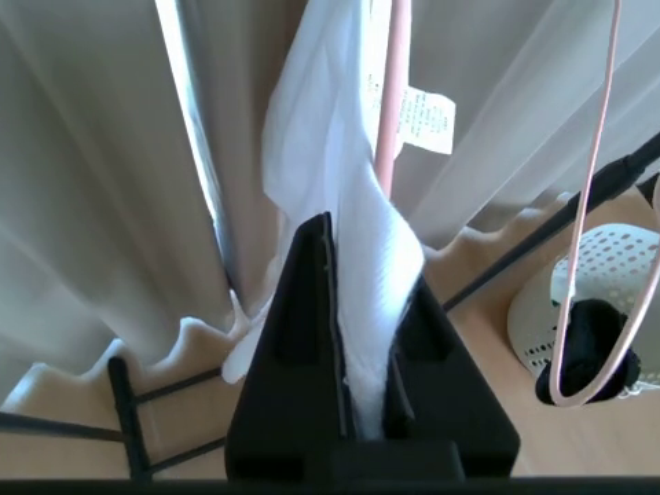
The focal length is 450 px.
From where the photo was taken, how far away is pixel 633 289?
117.5 centimetres

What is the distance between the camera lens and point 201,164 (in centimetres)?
52.6

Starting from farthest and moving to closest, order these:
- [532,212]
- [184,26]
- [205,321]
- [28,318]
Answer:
1. [532,212]
2. [205,321]
3. [28,318]
4. [184,26]

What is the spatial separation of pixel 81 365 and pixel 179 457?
1.017ft

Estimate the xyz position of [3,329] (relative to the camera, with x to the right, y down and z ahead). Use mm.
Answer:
(-510, 128, 662)

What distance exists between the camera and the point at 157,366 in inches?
42.89

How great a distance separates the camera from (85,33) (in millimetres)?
341

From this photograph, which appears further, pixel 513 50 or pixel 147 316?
pixel 147 316

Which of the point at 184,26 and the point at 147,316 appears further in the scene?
the point at 147,316

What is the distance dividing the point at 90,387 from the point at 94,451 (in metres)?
0.15

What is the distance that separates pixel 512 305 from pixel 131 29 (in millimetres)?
1165

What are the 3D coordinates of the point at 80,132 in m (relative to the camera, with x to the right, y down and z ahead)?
(-0.264, -0.122, 0.455)

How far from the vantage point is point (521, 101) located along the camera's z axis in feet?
2.44

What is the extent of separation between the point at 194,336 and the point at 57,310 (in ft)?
1.48

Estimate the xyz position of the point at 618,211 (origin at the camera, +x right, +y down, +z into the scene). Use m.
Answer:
(0.911, -0.116, 1.433)

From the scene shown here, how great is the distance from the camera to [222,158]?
501 millimetres

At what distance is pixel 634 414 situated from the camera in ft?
3.89

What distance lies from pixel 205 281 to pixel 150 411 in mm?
428

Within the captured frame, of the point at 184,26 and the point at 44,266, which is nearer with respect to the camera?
the point at 184,26

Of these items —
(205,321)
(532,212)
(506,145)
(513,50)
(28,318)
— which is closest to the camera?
(513,50)

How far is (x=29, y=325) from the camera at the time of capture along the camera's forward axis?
70.0cm

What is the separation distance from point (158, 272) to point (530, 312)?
887 millimetres

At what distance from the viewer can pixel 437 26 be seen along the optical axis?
52.7 cm
